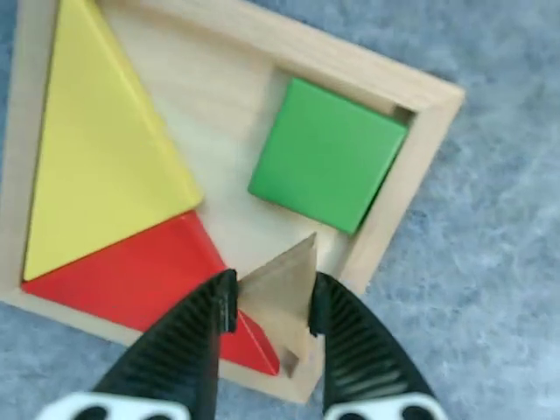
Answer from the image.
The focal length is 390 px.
[request] What distance is the tan triangle located at column 275, row 293 from the camera at? Round it. Answer in a sentence.
[reply] The range from the camera to the tan triangle located at column 275, row 293 is 12 cm.
[request] How wide do my fingers need to spread to hold the green square? Round it. Answer in a sentence.
[reply] Edge to edge, the green square spans 3 cm.
